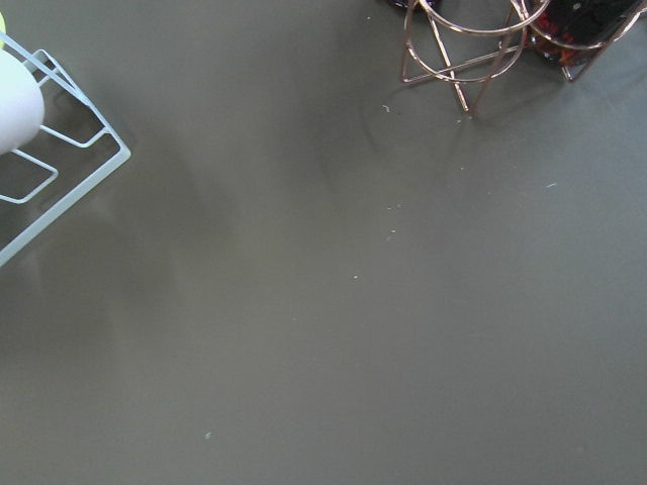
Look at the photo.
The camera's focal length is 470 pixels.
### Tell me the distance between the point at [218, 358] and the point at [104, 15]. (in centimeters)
Approximately 33.5 centimeters

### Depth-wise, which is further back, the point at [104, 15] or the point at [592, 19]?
The point at [104, 15]

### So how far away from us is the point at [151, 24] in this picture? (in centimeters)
Approximately 43.3 centimeters

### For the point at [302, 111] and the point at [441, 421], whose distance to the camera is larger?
The point at [302, 111]

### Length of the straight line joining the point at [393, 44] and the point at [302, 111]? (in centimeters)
Approximately 9.9 centimeters

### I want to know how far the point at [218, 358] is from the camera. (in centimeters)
Approximately 37.9 centimeters

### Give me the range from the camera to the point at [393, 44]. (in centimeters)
Approximately 41.1 centimeters

